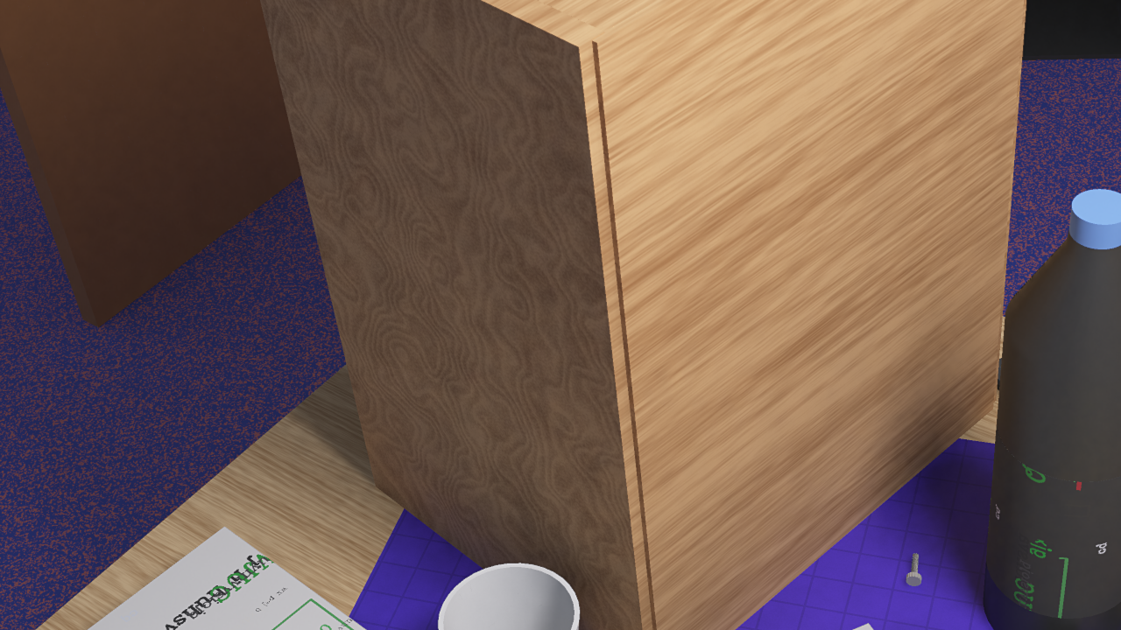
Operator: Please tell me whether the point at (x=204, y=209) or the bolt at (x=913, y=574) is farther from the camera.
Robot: The point at (x=204, y=209), it's more distant.
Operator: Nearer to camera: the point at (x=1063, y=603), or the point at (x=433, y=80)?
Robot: It's the point at (x=433, y=80).
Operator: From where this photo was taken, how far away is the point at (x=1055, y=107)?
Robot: Around 271.4 centimetres.
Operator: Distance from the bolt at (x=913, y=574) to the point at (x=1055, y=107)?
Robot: Around 172.1 centimetres, point to point.
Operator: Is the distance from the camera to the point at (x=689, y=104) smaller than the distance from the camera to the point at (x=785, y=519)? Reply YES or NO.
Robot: YES
